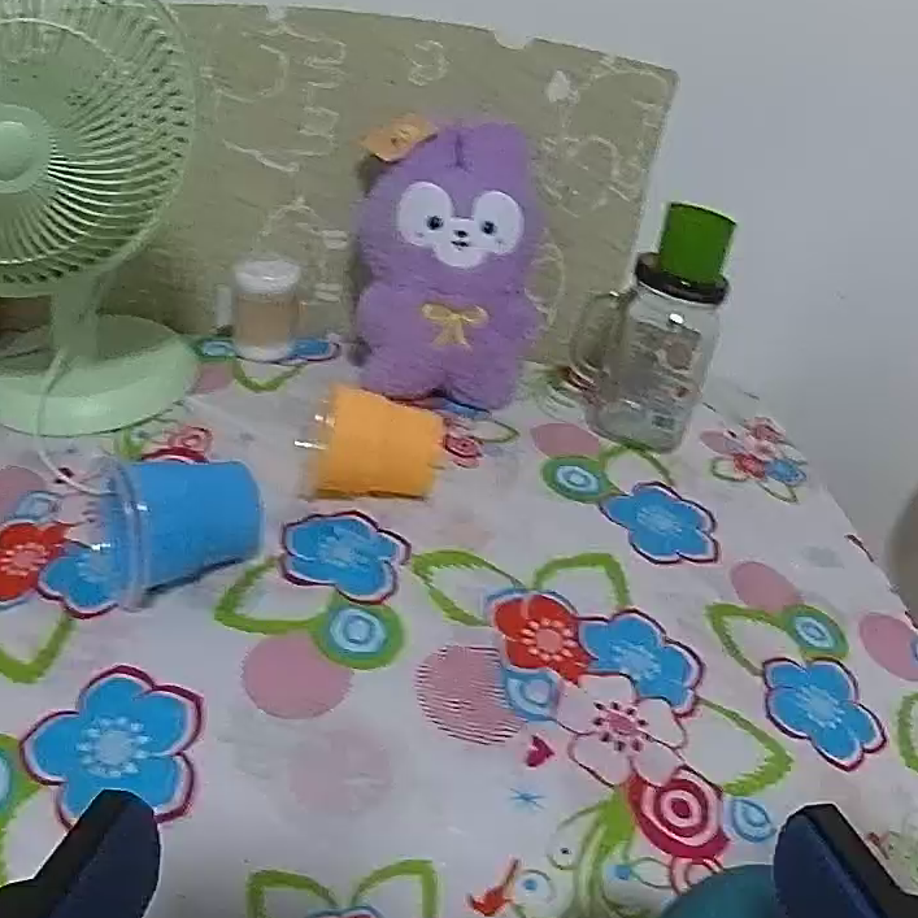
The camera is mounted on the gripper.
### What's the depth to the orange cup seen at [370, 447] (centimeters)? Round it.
46 centimeters

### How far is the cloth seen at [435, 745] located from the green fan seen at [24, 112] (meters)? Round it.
0.40 meters

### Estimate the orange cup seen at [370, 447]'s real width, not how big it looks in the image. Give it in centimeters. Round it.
8 centimeters

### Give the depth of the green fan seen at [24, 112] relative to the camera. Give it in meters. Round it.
0.33 meters

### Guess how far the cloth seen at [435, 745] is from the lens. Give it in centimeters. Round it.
37 centimeters

